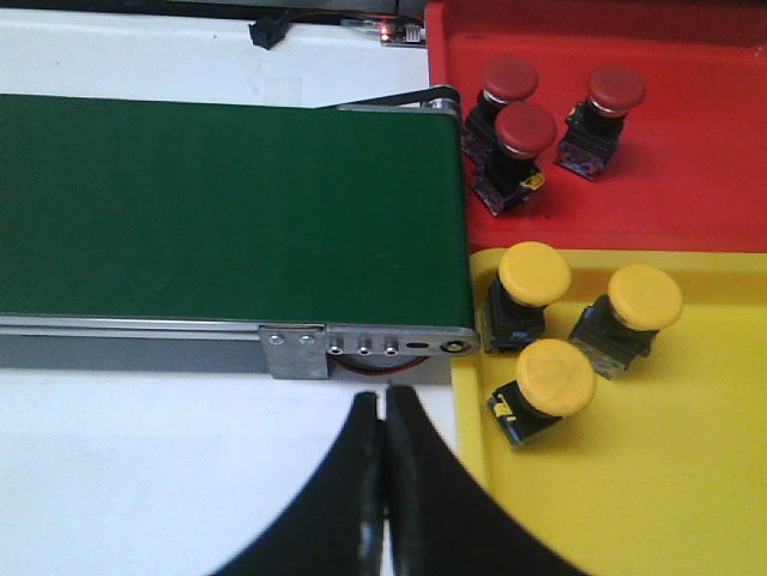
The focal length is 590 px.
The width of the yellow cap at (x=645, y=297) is 3.6 cm.
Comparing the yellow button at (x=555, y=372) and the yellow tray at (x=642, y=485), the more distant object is the yellow tray.
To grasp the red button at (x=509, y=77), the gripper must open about 3.5 cm.
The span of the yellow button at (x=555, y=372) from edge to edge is 3.7 cm.
